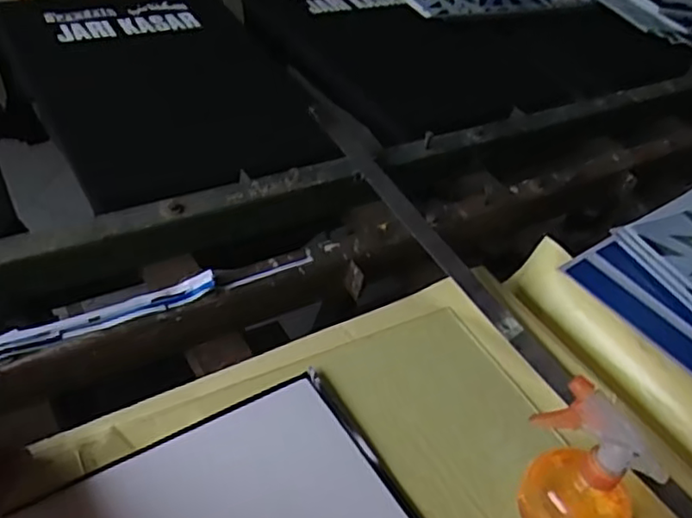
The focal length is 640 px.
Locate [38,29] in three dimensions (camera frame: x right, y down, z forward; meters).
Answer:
(-0.514, -0.382, 1.071)

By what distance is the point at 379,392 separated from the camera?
642mm

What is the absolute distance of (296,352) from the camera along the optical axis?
26.53 inches

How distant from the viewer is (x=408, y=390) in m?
0.647

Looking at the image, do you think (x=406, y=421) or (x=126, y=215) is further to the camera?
(x=126, y=215)

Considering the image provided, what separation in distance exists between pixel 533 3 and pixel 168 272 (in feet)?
3.350

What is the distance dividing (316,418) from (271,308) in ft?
0.473

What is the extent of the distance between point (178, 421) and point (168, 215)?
9.87 inches

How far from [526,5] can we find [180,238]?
0.963 metres

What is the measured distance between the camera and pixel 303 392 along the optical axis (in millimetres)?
616

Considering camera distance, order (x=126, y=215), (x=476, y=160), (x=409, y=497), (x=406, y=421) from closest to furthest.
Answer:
(x=409, y=497) < (x=406, y=421) < (x=126, y=215) < (x=476, y=160)

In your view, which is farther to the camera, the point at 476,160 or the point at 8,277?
the point at 476,160

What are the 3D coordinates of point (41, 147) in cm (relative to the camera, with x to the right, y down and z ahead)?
(-51.0, -18.6, 107.1)

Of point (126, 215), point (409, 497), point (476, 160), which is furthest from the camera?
point (476, 160)

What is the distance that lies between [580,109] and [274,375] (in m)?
0.728

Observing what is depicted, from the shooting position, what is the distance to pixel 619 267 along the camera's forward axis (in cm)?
70.8

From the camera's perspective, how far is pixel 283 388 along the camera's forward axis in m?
0.616

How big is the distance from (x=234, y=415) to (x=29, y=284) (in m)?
0.268

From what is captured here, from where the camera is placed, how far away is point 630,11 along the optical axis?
134.3 centimetres

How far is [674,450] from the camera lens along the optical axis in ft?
2.128

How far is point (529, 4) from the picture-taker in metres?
1.352

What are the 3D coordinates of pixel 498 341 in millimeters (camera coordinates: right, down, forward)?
(167, 91, 695)
